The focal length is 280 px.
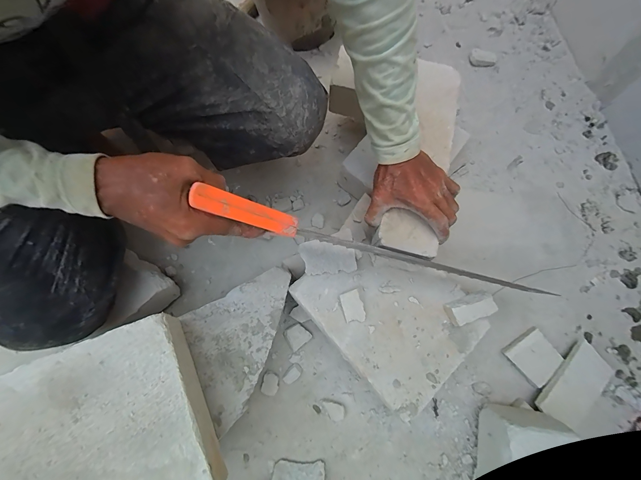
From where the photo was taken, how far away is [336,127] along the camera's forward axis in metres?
0.595

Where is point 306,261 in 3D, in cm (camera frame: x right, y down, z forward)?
(-2.0, 3.2, 41.2)

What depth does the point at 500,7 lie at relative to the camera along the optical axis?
0.674 metres

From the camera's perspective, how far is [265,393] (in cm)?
45.7

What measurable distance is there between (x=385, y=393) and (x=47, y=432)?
1.208 feet

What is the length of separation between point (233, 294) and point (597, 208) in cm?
68.6

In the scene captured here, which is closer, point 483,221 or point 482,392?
point 482,392

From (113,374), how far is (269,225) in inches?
8.78

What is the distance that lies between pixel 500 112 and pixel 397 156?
1.359 ft

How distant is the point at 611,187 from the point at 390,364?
1.917 feet

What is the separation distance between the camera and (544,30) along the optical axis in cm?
65.5

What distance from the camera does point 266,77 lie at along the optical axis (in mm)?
317

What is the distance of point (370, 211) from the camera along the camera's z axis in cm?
38.2

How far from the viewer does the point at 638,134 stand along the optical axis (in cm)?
55.5

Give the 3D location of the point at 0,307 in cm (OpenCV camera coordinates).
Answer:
(-32.3, 6.8, 28.7)

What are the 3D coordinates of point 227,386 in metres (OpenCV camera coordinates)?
(-0.124, 0.195, 0.379)

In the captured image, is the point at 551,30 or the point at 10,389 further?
the point at 551,30

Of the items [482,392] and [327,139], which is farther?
[327,139]

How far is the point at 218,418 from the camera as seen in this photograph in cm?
36.4

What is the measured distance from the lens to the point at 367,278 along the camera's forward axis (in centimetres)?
42.6

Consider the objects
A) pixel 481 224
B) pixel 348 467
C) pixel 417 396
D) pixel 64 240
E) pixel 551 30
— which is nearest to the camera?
pixel 64 240

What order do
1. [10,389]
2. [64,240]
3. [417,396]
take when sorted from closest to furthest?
[10,389] < [64,240] < [417,396]

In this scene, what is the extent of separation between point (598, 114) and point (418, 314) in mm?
606
